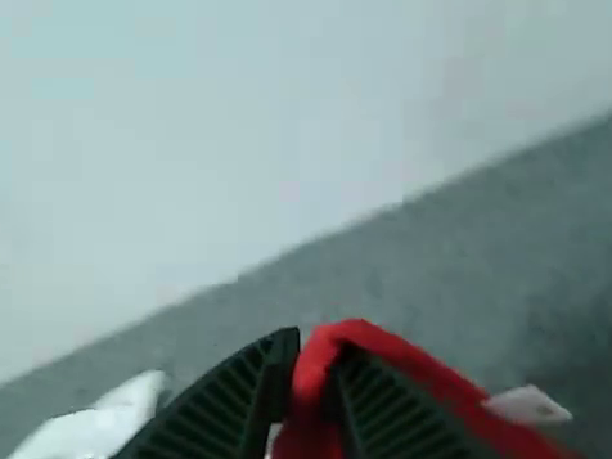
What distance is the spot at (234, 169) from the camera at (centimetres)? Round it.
48 centimetres
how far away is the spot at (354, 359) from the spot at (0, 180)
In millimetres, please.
417 millimetres
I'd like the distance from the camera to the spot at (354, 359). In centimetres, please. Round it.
12 centimetres
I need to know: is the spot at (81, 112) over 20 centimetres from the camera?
yes
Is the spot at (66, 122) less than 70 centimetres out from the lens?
yes
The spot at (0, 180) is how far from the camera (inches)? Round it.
18 inches
